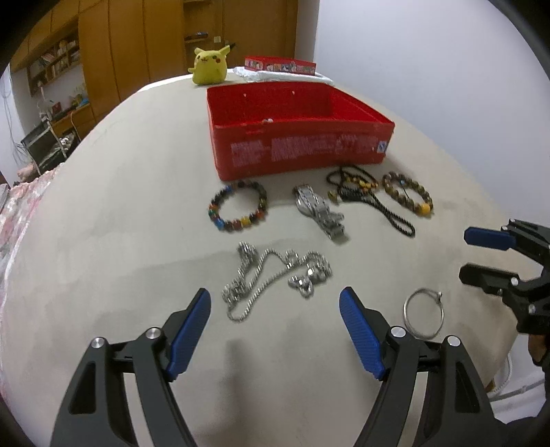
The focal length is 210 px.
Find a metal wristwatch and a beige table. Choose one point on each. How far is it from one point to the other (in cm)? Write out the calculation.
Metal wristwatch: at (320, 209), depth ≈ 19.5 cm
Beige table: at (102, 213), depth ≈ 19.6 cm
Gap in the image plane ≈ 25.6 cm
Depth gap = 19.6 - 19.5 = 0.1 cm
Distance = √(gap in the image plane² + depth gap²) = √(25.6² + 0.1²) = 25.6 cm
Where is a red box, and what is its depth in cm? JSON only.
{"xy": [280, 64], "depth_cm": 62.1}
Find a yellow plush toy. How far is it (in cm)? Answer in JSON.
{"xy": [208, 65], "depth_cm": 52.4}
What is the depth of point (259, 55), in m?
1.95
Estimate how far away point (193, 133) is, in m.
0.32
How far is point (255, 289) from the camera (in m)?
0.15
